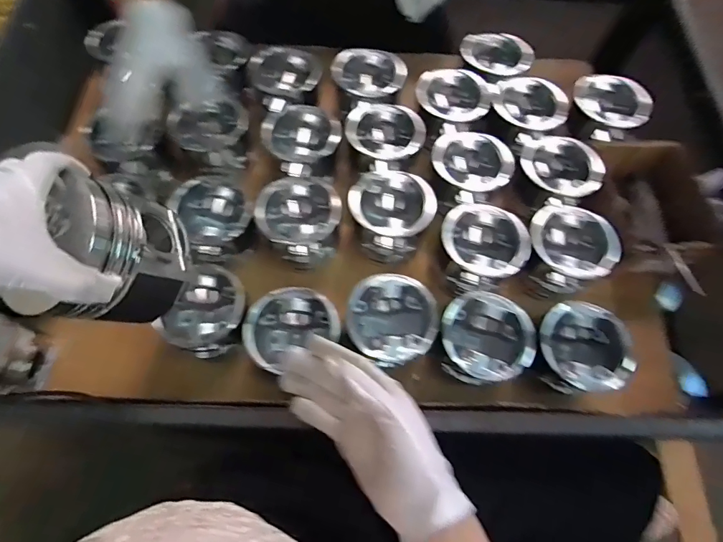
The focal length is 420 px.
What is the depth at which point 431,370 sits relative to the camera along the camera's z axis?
59.4 cm

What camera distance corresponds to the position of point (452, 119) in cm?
68.1

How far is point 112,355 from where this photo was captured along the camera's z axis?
1.899 feet

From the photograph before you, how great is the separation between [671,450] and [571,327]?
73.6cm

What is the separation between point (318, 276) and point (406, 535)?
400 millimetres

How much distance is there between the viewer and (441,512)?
0.283m

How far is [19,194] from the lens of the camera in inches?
10.90

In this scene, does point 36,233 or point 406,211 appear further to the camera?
point 406,211

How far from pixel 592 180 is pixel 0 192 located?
684 millimetres

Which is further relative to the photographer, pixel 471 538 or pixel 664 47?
pixel 664 47

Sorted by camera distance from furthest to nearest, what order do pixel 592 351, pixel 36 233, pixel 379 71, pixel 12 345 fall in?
pixel 379 71
pixel 592 351
pixel 12 345
pixel 36 233

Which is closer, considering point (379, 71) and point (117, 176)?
point (117, 176)

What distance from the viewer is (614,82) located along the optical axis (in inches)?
28.53

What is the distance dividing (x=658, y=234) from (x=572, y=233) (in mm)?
129

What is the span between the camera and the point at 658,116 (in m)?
0.763

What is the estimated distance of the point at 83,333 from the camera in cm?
58.0

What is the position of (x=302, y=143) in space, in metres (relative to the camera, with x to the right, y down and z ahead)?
(-0.096, -0.209, 0.688)

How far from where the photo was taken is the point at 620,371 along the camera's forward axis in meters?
0.531

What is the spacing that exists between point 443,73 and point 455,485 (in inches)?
25.61

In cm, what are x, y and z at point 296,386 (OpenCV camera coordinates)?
(-5.9, 10.5, 38.2)

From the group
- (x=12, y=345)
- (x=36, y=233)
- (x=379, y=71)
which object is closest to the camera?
(x=36, y=233)

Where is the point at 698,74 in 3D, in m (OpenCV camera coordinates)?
(0.563, -0.328, 0.705)

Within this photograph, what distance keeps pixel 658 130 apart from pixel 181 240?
0.817 metres
